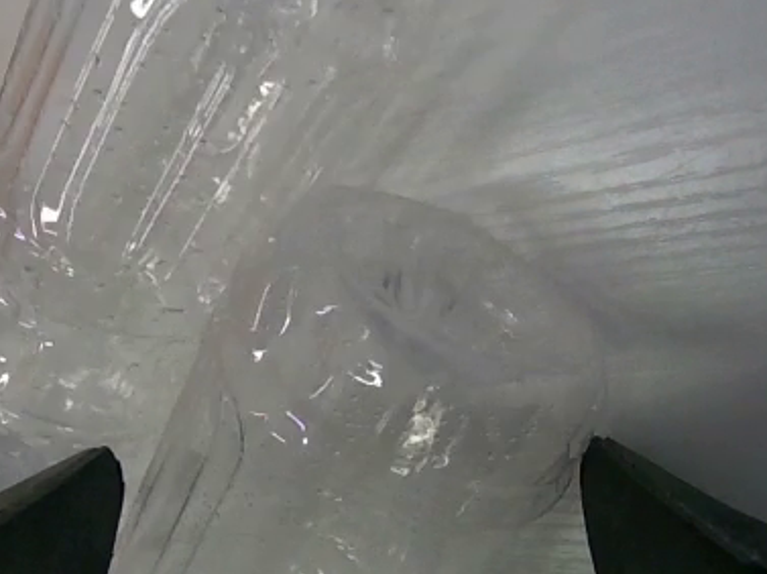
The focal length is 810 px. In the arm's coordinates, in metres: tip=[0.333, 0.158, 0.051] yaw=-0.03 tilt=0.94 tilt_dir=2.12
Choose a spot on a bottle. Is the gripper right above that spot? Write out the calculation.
Bottle: at (389, 406)
Going straight down, the gripper lands at: (384, 452)
Offset right in the image ≈ 0.002 m
Offset up in the image ≈ 0.009 m
Image right, in the arm's axes = (cos(yaw), sin(yaw)) = (cos(-0.03), sin(-0.03)) = (1.000, -0.030)
Image up, in the arm's axes = (-sin(yaw), cos(yaw)) = (0.030, 1.000)
Move = offset right × image right + offset up × image up = 0.002 × (1.000, -0.030) + 0.009 × (0.030, 1.000) = (0.002, 0.009) m
Target = tip + move = (0.333, 0.158) + (0.002, 0.009) = (0.335, 0.167) m
Length of the move = √(0.002² + 0.009²) = 0.009 m
Lined up (within 0.02 m)? 0.009 < 0.02, so yes
